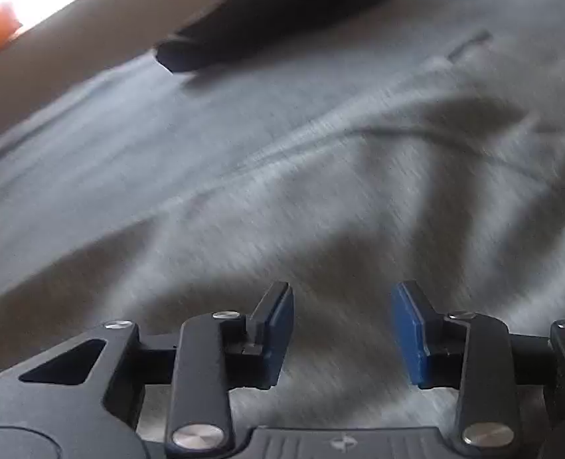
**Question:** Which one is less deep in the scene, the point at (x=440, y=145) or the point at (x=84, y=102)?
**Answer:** the point at (x=440, y=145)

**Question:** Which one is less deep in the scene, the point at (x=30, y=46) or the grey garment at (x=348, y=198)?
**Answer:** the grey garment at (x=348, y=198)

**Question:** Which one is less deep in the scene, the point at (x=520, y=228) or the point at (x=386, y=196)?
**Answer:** the point at (x=520, y=228)

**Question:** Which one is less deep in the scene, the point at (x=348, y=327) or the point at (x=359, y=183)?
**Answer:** the point at (x=348, y=327)

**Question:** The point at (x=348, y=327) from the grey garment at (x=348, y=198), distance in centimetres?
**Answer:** 6.1 cm

